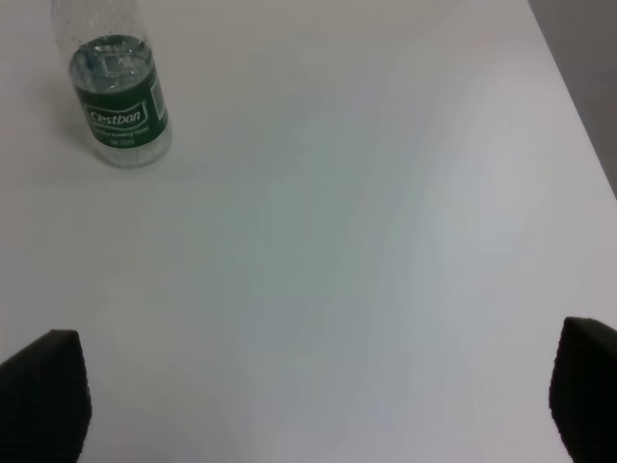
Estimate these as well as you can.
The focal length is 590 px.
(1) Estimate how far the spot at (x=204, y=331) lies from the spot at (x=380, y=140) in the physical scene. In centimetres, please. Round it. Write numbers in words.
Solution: twenty-two centimetres
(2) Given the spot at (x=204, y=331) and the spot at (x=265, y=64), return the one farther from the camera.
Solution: the spot at (x=265, y=64)
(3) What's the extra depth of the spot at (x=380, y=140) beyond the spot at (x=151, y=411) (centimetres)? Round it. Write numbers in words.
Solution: fifteen centimetres
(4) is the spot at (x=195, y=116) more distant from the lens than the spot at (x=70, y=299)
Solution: yes
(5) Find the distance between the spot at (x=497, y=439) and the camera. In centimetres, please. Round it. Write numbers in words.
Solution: thirty-four centimetres
